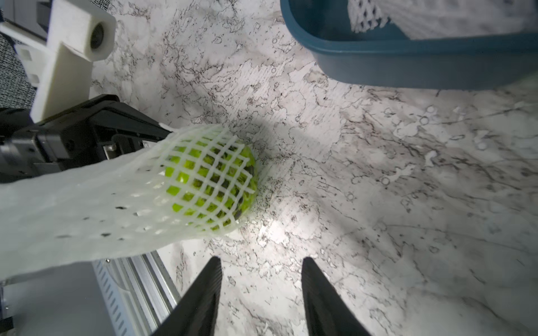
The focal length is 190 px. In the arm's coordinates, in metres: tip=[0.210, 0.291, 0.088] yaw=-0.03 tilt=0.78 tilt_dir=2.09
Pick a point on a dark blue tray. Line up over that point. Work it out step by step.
Dark blue tray: pixel (376, 57)
Spot straight below the gripper: (305, 241)
Error right in the image ≈ 0.060 m
Error up in the image ≈ 0.105 m
Image right, in the arm's axes = (cos(yaw), sin(yaw)) = (cos(-0.03), sin(-0.03)) = (1.000, -0.030)
Image up, in the arm's axes = (-sin(yaw), cos(yaw)) = (0.030, 1.000)
Move = error right · image right + error up · image up = 0.060 · (1.000, -0.030) + 0.105 · (0.030, 1.000) = (0.063, 0.103) m
New position = tip + move = (0.210, 0.291) + (0.063, 0.103) = (0.273, 0.394) m
Length of the move = √(0.063² + 0.103²) = 0.121 m
Already lined up (within 0.02 m)? 0.121 ≥ 0.02, so no
